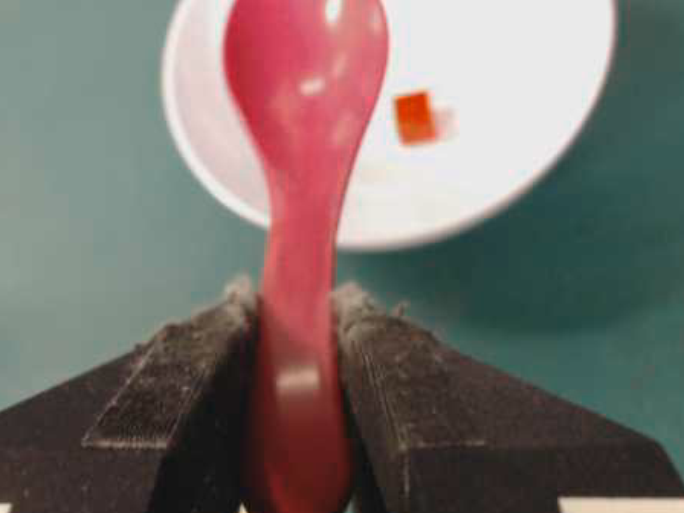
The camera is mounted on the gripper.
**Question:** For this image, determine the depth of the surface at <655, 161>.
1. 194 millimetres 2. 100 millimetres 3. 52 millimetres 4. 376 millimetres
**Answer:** 4

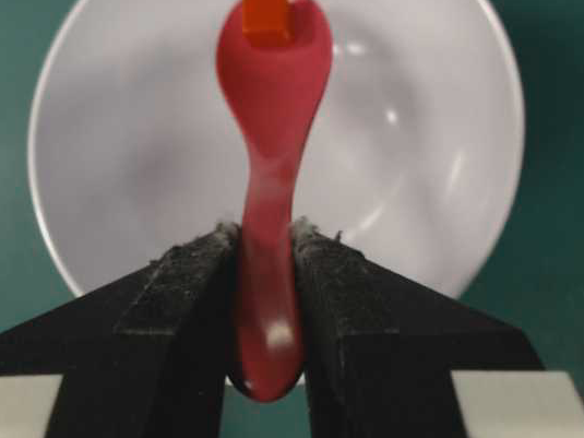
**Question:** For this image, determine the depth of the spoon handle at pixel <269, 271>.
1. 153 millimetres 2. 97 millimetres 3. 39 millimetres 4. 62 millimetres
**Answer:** 1

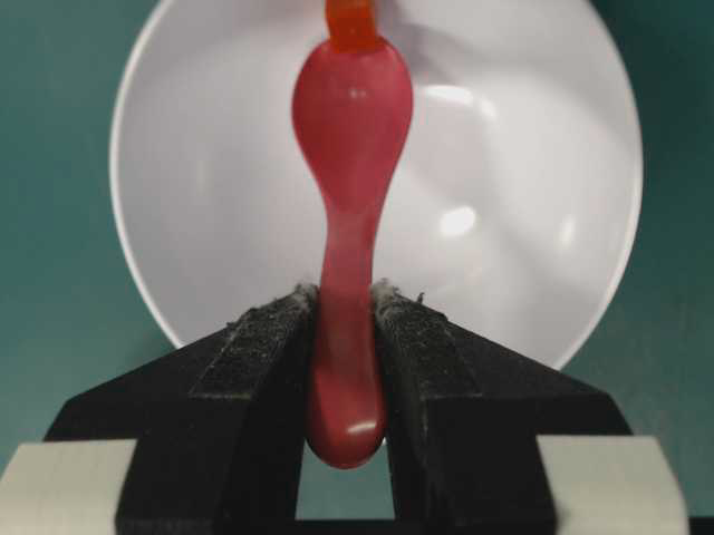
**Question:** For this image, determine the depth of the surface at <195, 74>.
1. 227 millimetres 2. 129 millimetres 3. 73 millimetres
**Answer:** 1

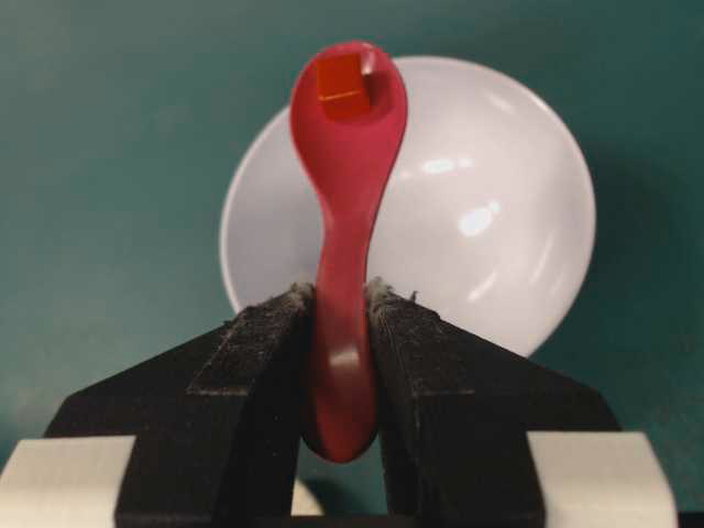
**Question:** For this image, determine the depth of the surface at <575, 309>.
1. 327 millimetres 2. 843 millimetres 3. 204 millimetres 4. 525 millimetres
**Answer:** 1

